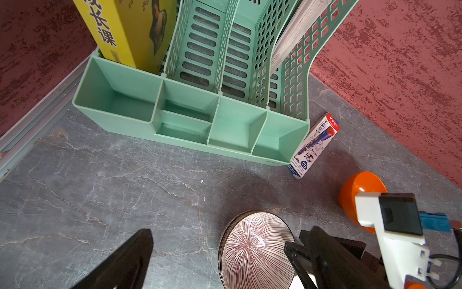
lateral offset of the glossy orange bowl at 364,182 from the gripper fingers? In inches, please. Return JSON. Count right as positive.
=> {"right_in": 11.8}
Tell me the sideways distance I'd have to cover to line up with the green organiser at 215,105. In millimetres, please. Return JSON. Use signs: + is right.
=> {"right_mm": -21}
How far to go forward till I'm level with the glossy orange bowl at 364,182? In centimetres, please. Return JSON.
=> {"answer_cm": 22.1}
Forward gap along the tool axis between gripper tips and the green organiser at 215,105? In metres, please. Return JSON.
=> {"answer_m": 0.182}
